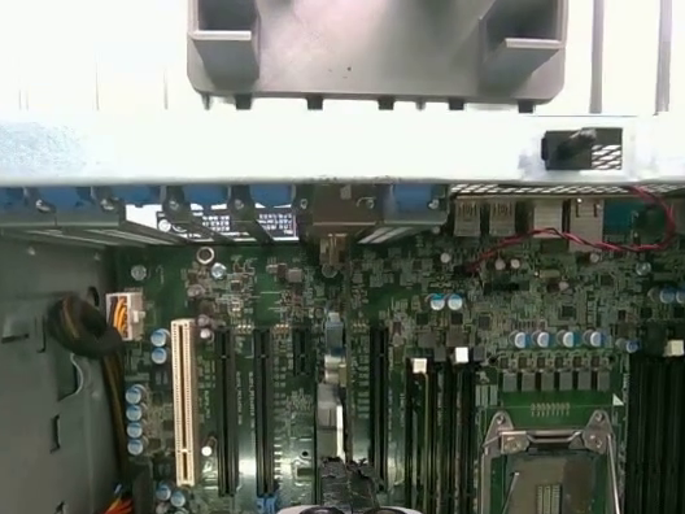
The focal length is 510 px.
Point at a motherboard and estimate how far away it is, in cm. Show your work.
Pixel: (458, 360)
Opposite edges: (125, 390), (630, 381)
Size in pixels = √((630 − 125)² + (390 − 381)²) = 505 px
True size ≈ 27.2 cm
Distance = focal length × true size / size in pixels = 510 × 27.2 / 505 = 27.5 cm
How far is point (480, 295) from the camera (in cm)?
27.3
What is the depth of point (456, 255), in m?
0.27
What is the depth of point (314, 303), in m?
0.27
